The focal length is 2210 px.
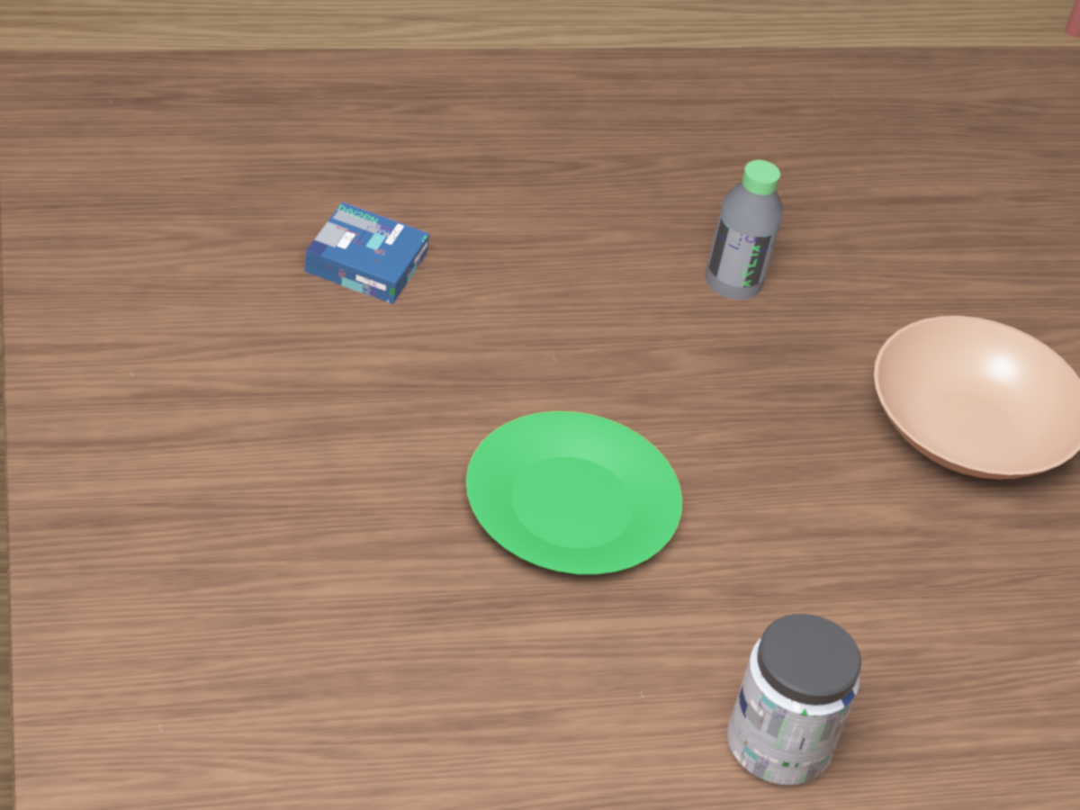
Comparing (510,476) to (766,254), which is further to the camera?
(766,254)

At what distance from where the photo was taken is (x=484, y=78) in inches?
83.43

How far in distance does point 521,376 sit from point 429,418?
95mm

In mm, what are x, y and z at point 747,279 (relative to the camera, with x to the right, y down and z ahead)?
(181, -110, 1929)

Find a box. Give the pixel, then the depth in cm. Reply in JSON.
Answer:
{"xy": [366, 253], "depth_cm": 188.5}

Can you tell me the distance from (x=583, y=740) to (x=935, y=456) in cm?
40.0

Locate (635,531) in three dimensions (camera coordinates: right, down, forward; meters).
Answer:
(0.075, 0.099, 1.727)

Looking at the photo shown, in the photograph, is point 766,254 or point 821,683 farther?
point 766,254

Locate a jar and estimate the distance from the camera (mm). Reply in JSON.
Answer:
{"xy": [795, 698], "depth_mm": 1516}

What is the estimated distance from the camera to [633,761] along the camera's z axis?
1584 millimetres

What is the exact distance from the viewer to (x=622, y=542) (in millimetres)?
1718

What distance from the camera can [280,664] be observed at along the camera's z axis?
1602 millimetres

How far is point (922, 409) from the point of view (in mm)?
1873

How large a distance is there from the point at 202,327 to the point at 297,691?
38.1 cm

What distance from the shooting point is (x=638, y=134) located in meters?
2.090

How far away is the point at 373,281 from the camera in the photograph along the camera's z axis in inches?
73.72

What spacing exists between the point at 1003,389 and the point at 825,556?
265 millimetres

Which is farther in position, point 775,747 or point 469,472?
point 469,472

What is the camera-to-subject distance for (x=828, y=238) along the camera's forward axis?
6.630ft
